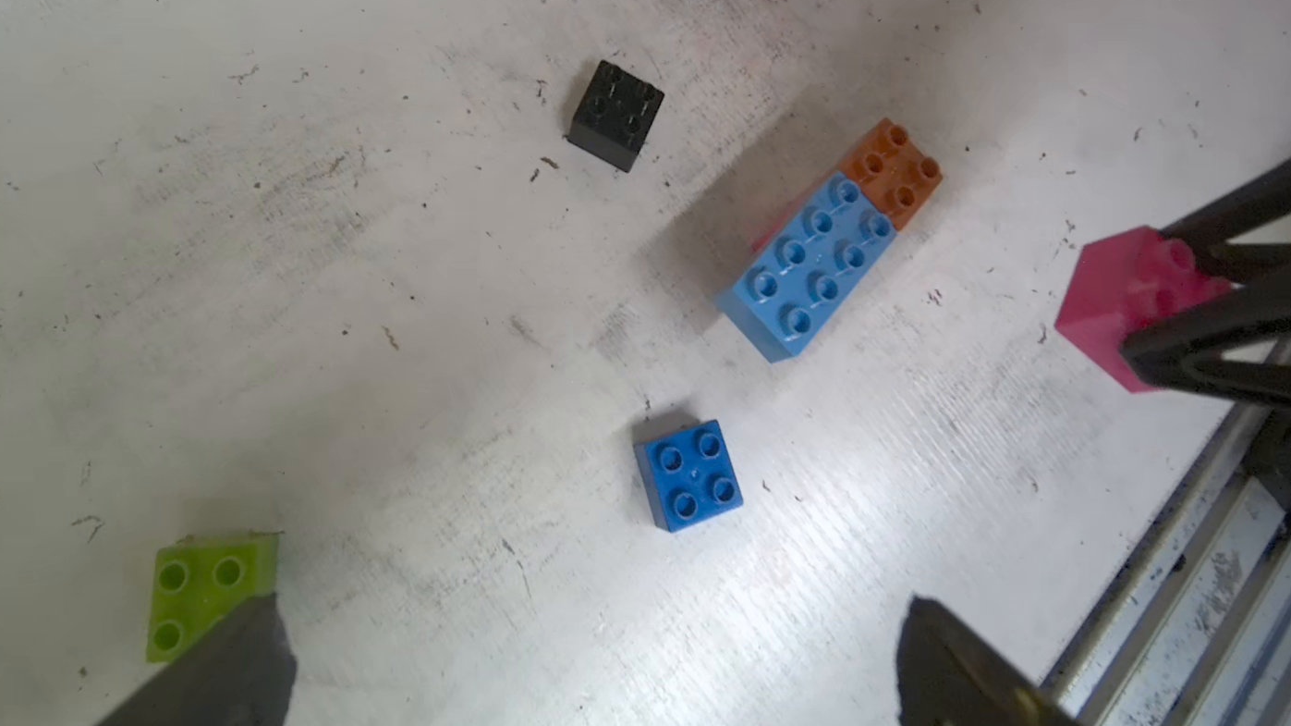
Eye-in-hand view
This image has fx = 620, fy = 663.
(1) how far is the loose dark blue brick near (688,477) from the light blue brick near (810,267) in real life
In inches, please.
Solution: 3.4 inches
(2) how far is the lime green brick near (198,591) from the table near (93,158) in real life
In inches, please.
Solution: 6.3 inches
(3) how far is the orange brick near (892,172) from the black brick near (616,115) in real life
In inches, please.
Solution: 4.3 inches
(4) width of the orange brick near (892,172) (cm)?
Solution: 3.2 centimetres
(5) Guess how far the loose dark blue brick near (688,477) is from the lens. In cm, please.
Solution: 23.3 centimetres
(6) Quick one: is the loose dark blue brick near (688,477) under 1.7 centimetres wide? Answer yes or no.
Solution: no
